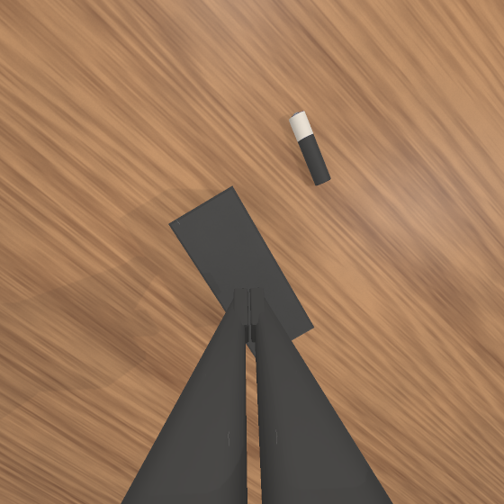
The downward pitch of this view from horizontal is 79°.
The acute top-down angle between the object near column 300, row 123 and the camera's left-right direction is 65°.
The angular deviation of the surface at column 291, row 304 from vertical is 90°.
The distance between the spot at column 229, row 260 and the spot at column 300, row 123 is 94 mm.
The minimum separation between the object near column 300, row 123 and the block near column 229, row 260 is 47 mm.
